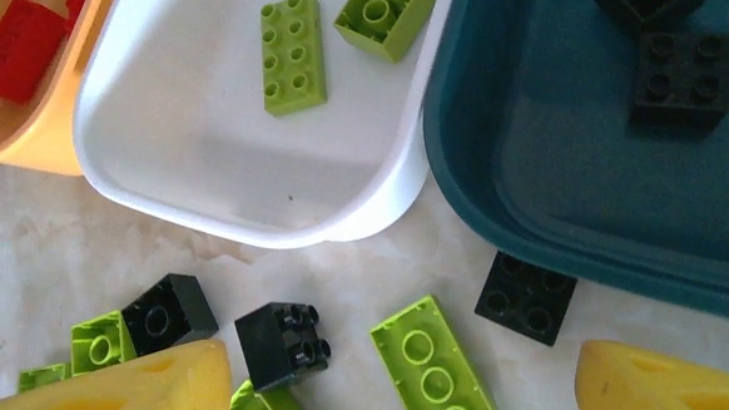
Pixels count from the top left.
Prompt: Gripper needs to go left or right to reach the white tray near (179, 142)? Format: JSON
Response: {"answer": "left"}

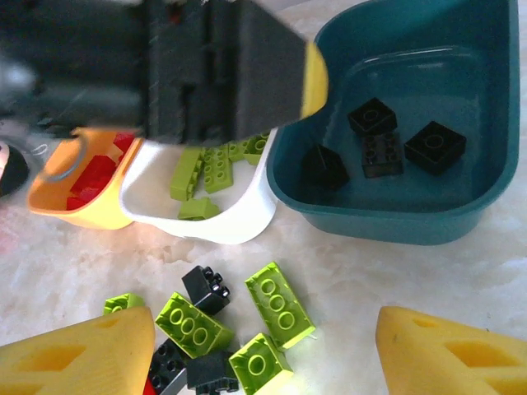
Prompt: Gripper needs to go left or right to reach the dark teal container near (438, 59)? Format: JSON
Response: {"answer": "right"}

